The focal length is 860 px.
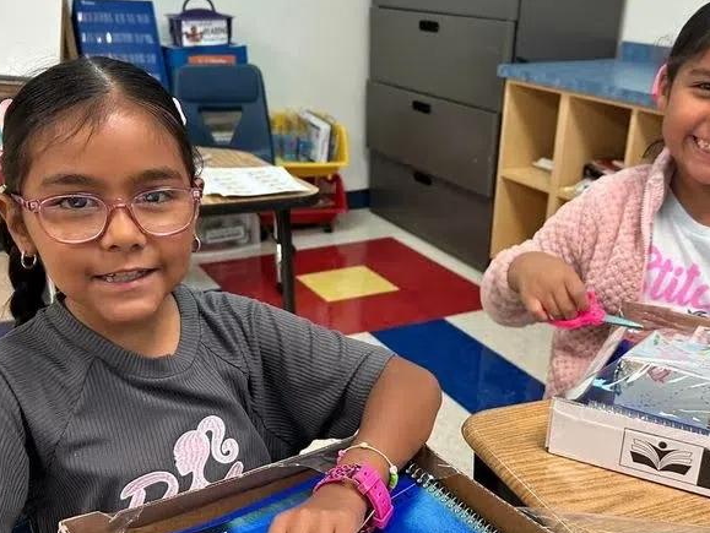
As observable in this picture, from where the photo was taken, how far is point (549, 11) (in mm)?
3022

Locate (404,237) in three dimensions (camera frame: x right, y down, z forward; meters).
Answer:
(0.22, -0.13, 3.79)

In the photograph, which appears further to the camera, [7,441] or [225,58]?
[225,58]

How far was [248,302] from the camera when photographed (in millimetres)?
1003

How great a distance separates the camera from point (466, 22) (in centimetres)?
319

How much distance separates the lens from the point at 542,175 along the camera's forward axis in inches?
121

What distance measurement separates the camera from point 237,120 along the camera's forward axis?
11.4 ft

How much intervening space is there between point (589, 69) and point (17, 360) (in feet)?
8.11

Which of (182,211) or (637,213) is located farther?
(637,213)

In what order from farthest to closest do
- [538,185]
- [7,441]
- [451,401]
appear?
[538,185], [451,401], [7,441]

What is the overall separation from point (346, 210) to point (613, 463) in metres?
3.21

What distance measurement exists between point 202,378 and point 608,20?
273 cm

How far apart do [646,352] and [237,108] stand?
108 inches

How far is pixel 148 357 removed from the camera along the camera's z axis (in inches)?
34.5

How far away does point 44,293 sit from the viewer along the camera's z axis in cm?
126

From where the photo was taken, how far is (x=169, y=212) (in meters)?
0.84

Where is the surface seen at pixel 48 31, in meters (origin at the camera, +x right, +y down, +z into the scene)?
(-1.05, -0.80, 2.98)

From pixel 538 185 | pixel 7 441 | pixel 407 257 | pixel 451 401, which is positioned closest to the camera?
pixel 7 441

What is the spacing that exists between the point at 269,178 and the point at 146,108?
47.5 inches

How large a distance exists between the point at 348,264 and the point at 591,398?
8.47 ft

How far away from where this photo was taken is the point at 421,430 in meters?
0.86

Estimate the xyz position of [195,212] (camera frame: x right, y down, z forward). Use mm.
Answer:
(-162, -54, 876)

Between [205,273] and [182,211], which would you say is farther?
[205,273]
